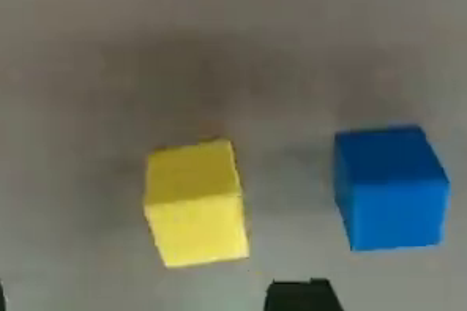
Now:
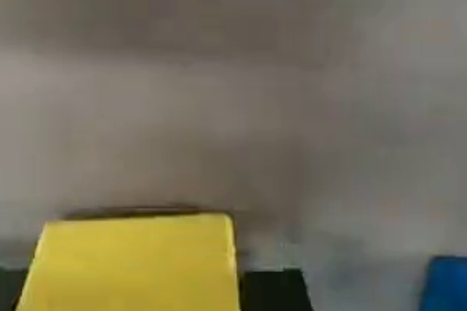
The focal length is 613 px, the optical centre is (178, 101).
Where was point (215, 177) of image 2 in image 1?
[229, 116]
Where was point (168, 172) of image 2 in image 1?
[207, 118]
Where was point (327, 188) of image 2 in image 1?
[281, 113]
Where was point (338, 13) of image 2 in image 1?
[270, 40]
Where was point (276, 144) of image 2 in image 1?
[254, 98]
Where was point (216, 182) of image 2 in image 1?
[230, 118]
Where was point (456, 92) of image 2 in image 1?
[329, 63]
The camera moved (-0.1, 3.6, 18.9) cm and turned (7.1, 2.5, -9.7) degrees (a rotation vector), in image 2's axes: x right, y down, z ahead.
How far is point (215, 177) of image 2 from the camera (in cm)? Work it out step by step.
Same point in image 1: (229, 116)
Lens distortion: small
With the camera's turn undone = (229, 116) rotated by (-7.1, -2.5, 9.7) degrees = (193, 198)
Disparity in x = 193 - 215 = -22 px
Pixels from centre = 193 - 178 = 15 px
Depth = (focal length * move right - pixels from centre * move ahead) / disparity = (613 * (-0.1) - 15 * 18.9) / (-22) = (-61.3 - 283.5) / (-22) = -344.8 / (-22) = 15.7 cm
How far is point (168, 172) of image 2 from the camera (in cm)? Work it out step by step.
Same point in image 1: (207, 118)
Lens distortion: small
With the camera's turn undone = (207, 118) rotated by (-7.1, -2.5, 9.7) degrees = (171, 197)
Disparity in y = 197 - 172 = 25 px
Pixels from centre = 197 - 101 = 96 px
Depth = (focal length * move down - pixels from centre * move ahead) / disparity = (613 * 3.6 - 96 * 18.9) / 25 = (2206.8 - 1814.4) / 25 = 392.4 / 25 = 15.7 cm
